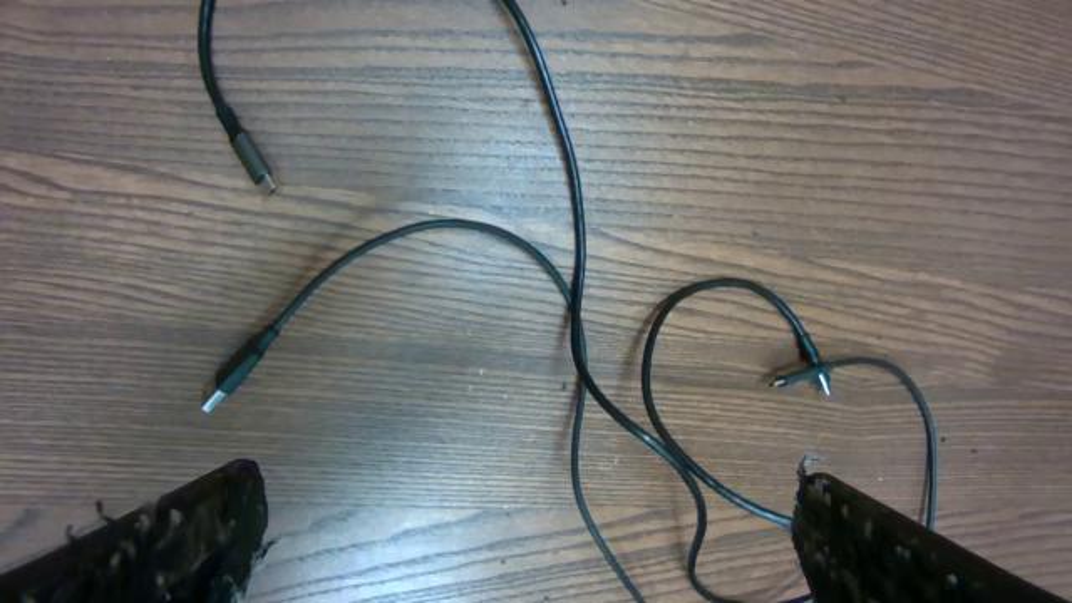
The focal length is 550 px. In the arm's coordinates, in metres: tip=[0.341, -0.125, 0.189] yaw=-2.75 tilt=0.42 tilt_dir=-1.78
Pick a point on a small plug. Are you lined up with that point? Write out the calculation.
Small plug: at (240, 365)
Where the gripper would land: (443, 325)
Offset right in the picture ≈ -0.095 m
Offset up in the picture ≈ -0.016 m
Picture right, in the arm's axes = (cos(yaw), sin(yaw)) = (cos(-2.75), sin(-2.75)) = (-0.924, -0.382)
Picture up, in the arm's axes = (-sin(yaw), cos(yaw)) = (0.382, -0.924)
Move = offset right × picture right + offset up × picture up = -0.095 × (-0.924, -0.382) + (-0.016) × (0.382, -0.924) = (0.082, 0.051) m
Goal = tip + move = (0.341, -0.125) + (0.082, 0.051) = (0.423, -0.074) m
Distance to move = √(0.082² + 0.051²) = 0.097 m
Lined up (within 0.02 m)? 0.097 ≥ 0.02, so no
